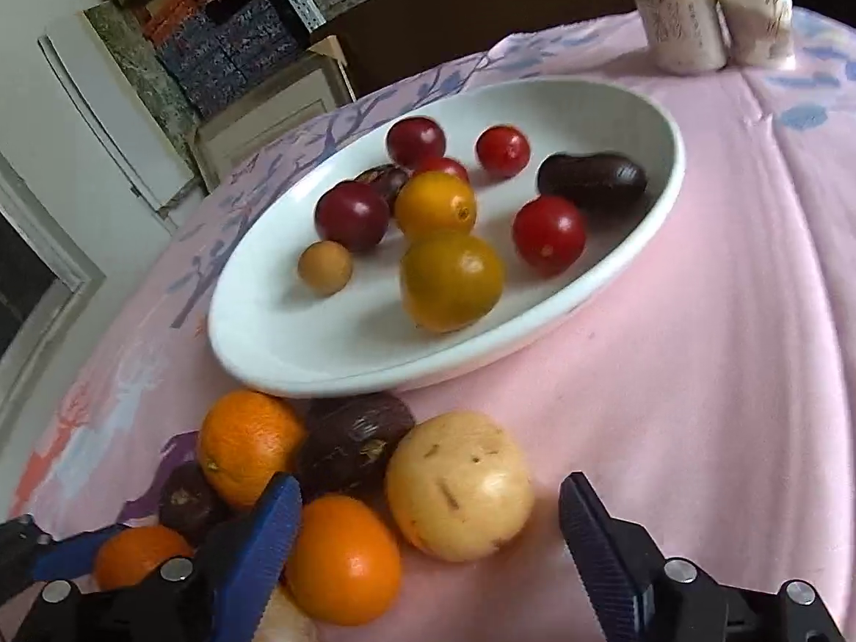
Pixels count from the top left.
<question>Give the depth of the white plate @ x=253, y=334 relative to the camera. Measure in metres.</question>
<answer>Roughly 0.215 m.</answer>
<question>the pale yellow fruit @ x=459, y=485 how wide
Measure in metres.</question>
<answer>0.038 m or so.</answer>
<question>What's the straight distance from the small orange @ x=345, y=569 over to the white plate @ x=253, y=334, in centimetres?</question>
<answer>Somewhere around 14.3 cm.</answer>
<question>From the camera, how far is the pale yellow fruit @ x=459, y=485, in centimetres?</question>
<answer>Estimated at 10.7 cm.</answer>
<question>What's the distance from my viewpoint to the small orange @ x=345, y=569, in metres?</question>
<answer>Roughly 0.108 m from the viewpoint.</answer>
